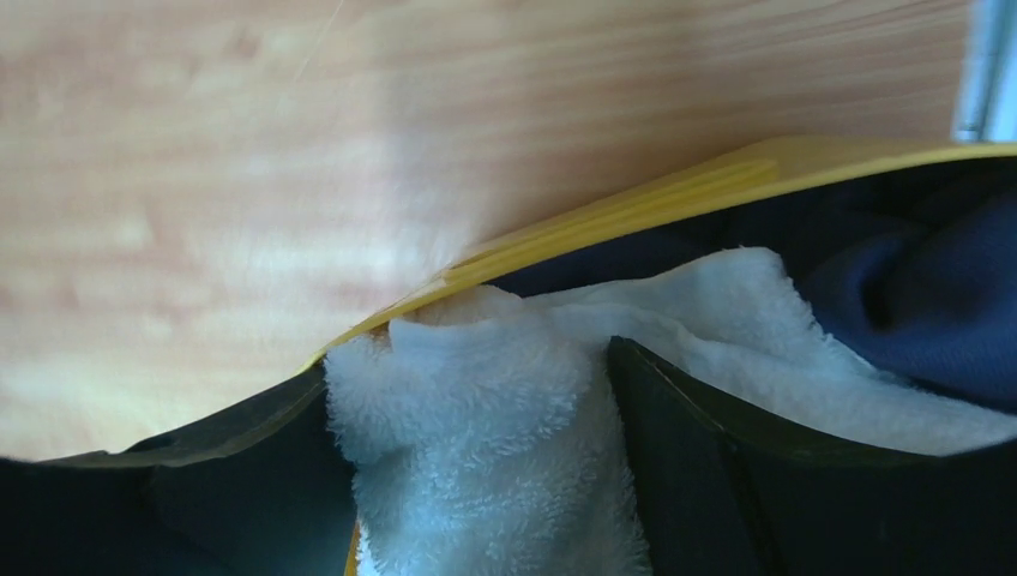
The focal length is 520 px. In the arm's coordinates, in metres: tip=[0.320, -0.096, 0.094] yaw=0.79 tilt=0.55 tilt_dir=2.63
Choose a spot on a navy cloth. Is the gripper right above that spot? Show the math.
Navy cloth: pixel (895, 243)
Spot straight below the gripper: (482, 347)
Error right in the image ~ 0.122 m
Error up in the image ~ 0.024 m
Image right, in the arm's axes = (cos(yaw), sin(yaw)) = (cos(0.79), sin(0.79)) = (0.704, 0.710)
Image up, in the arm's axes = (-sin(yaw), cos(yaw)) = (-0.710, 0.704)
Move = error right * image right + error up * image up = 0.122 * (0.704, 0.710) + 0.024 * (-0.710, 0.704) = (0.069, 0.104) m
Goal = tip + move = (0.320, -0.096) + (0.069, 0.104) = (0.389, 0.008) m
Length of the move = sqrt(0.069**2 + 0.104**2) = 0.125 m
Lined up (within 0.02 m)? 0.125 >= 0.02, so no
